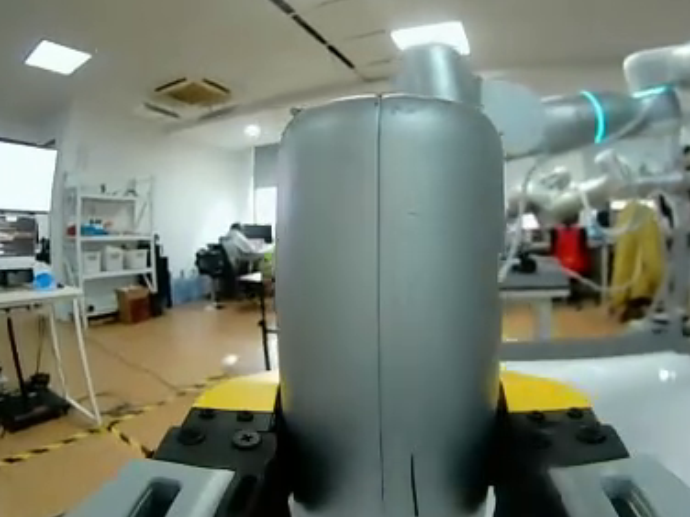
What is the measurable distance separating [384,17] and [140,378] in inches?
128.22

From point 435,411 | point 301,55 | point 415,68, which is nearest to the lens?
point 435,411

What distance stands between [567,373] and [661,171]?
1554 millimetres

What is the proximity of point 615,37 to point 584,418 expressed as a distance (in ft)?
12.43

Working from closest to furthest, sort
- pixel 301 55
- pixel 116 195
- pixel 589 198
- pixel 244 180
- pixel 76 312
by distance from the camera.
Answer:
1. pixel 589 198
2. pixel 76 312
3. pixel 301 55
4. pixel 116 195
5. pixel 244 180

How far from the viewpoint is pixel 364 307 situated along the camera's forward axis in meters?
0.07

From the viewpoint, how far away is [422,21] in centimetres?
260.2

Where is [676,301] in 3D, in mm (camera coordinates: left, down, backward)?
(-1818, 317, -1587)

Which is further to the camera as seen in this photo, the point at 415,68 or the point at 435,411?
the point at 415,68

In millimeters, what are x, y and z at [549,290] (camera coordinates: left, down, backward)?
(-785, 144, -1362)

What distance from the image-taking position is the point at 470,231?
0.07 metres

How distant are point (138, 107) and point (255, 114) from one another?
156.7 centimetres

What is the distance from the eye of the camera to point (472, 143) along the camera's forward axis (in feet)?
0.24

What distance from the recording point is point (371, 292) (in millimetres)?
73

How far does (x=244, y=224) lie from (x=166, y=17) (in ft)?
12.69

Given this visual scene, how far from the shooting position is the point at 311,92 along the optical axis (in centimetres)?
414.7

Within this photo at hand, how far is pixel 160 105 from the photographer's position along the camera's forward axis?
4.16m

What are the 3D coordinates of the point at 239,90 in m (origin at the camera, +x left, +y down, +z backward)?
(1.240, -1.839, -3.982)

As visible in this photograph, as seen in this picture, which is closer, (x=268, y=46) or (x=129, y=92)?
(x=268, y=46)

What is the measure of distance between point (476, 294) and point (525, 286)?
1.57m

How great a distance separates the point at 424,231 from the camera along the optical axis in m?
0.07

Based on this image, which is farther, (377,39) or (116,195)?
(116,195)

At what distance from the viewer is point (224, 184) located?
19.127 ft
